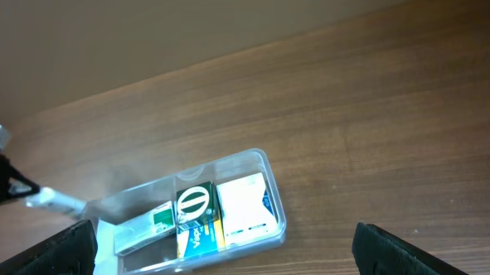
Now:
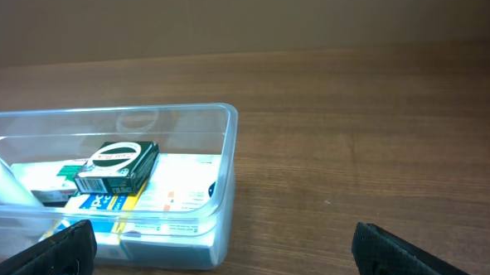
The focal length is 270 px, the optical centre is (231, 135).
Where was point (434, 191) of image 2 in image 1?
[402, 163]
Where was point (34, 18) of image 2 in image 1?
[52, 70]
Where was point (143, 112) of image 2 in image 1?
[201, 163]
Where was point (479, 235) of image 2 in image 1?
[428, 190]
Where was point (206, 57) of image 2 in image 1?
[209, 64]
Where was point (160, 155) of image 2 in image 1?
[217, 187]
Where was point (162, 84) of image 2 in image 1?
[183, 104]
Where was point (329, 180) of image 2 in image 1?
[333, 170]
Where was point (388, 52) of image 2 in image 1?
[363, 25]
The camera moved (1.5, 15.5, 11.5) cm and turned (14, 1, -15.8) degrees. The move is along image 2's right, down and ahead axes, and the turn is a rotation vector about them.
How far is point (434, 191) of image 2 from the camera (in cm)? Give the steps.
Match in image 1: (402, 163)
Lens distortion: small
Without the rotation = (402, 163) rotated by (-14, -1, 15.8) degrees = (384, 281)
Disparity in y = 281 − 191 = 90 px
Pixels from centre = 281 − 135 = 146 px
Depth = (focal length × move down − pixels from centre × move ahead) ÷ disparity = (270 × 15.5 − 146 × 11.5) ÷ 90 = (4185 − 1679) ÷ 90 = 2506 ÷ 90 = 27.8 cm
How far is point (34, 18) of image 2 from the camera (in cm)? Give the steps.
Match in image 1: (52, 70)
Lens distortion: small
Without the rotation = (52, 70) rotated by (-14, -1, 15.8) degrees = (69, 91)
Disparity in y = 91 − 18 = 73 px
Pixels from centre = 91 − 135 = -44 px
Depth = (focal length × move down − pixels from centre × move ahead) ÷ disparity = (270 × 15.5 − (-44) × 11.5) ÷ 73 = (4185 − (-506)) ÷ 73 = 4691 ÷ 73 = 64.3 cm
